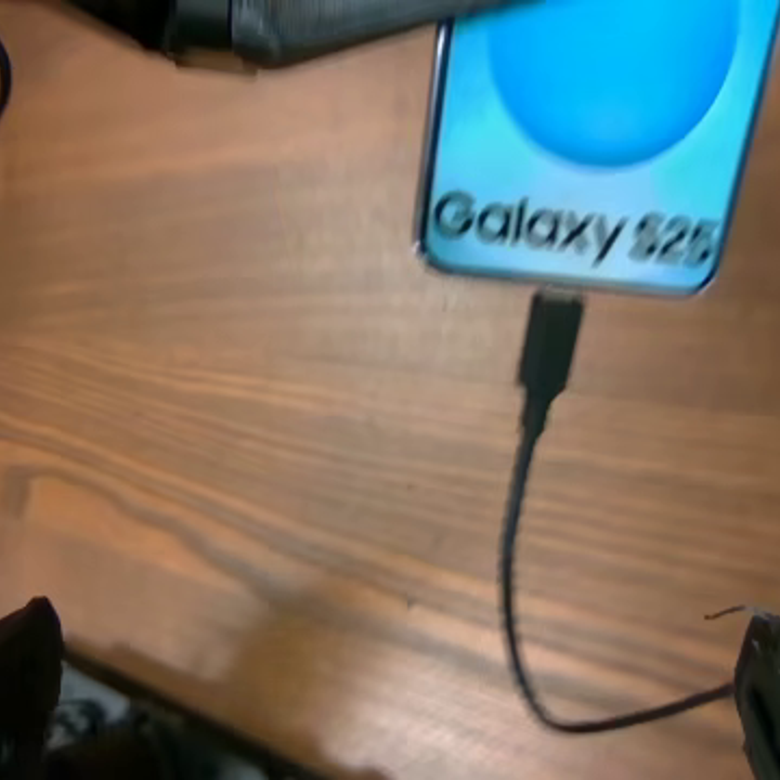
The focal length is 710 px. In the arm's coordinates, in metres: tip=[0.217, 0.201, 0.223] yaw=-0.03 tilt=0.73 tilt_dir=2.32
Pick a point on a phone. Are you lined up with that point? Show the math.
Phone: pixel (596, 94)
Spot straight below the gripper: (701, 502)
Error right in the picture ≈ 0.012 m, after correcting for the viewing angle (in raw pixels, the point is left of the landing spot)
Error up in the picture ≈ 0.096 m
Picture right, in the arm's axes = (cos(yaw), sin(yaw)) = (cos(-0.03), sin(-0.03)) = (1.000, -0.030)
Picture up, in the arm's axes = (-sin(yaw), cos(yaw)) = (0.030, 1.000)
Move = error right * picture right + error up * picture up = 0.012 * (1.000, -0.030) + 0.096 * (0.030, 1.000) = (0.015, 0.096) m
New position = tip + move = (0.217, 0.201) + (0.015, 0.096) = (0.232, 0.297) m
Length of the move = sqrt(0.015^2 + 0.096^2) = 0.097 m
Lined up (within 0.02 m)? 0.097 >= 0.02, so no
